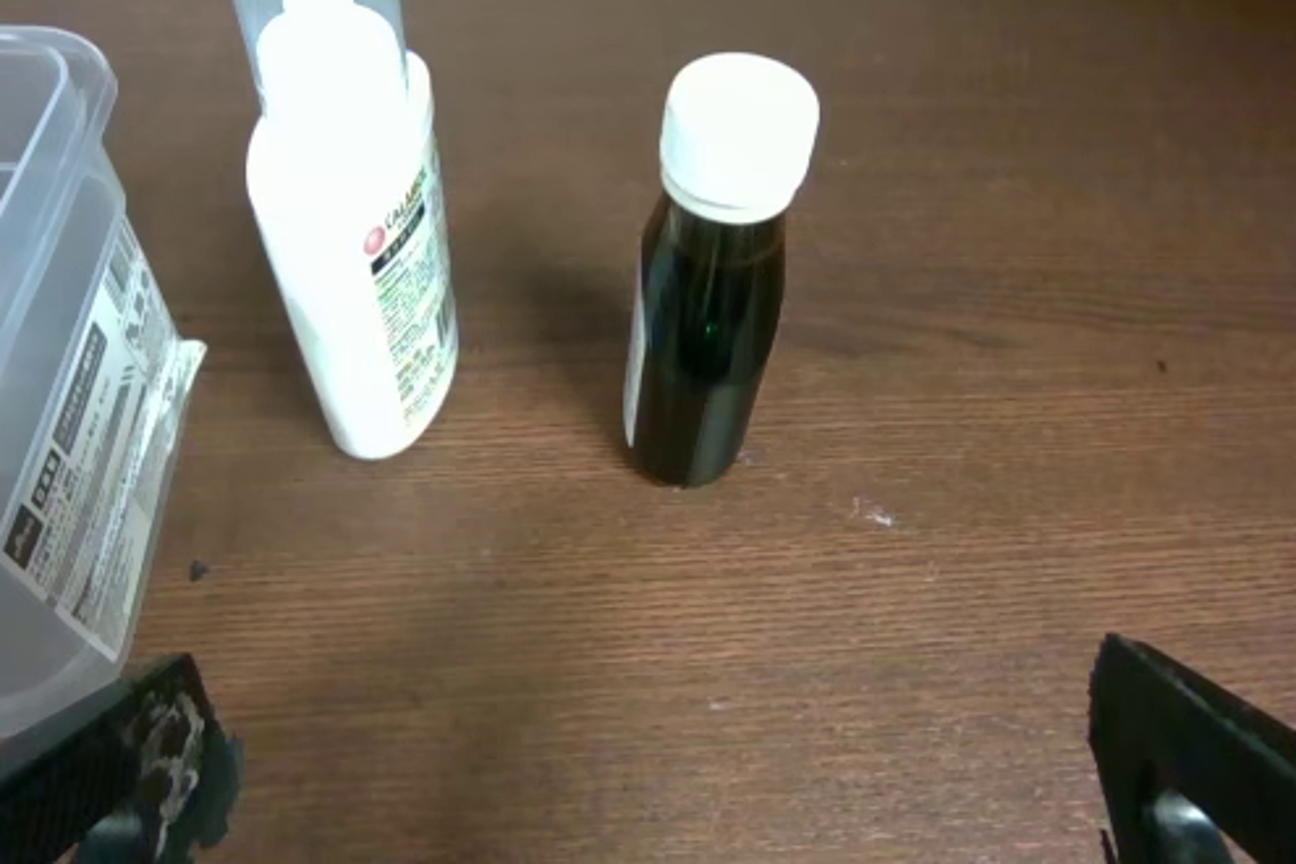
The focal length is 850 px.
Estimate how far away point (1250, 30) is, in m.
0.42
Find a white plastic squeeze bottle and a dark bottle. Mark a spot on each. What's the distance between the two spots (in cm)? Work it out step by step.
White plastic squeeze bottle: pixel (341, 166), depth ~ 16.8 cm
Dark bottle: pixel (742, 116), depth ~ 16.3 cm
Gap in the image plane ~ 7.9 cm
Depth gap = 16.8 - 16.3 = 0.5 cm
Straight-line distance = sqrt(gap in the image plane**2 + depth gap**2) = sqrt(7.9**2 + 0.5**2) = 7.9 cm
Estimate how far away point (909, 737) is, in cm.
20.2
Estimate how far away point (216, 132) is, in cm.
32.4
